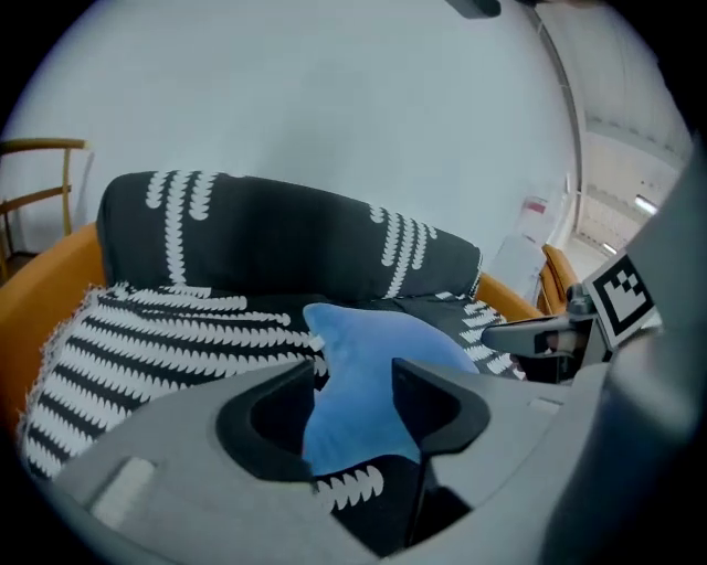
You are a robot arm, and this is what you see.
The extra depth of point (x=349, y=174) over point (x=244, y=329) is 144 millimeters.
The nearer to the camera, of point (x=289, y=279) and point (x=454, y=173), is point (x=289, y=279).
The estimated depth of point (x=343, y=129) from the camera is 362 millimeters.
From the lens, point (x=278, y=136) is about 318 millimeters away.
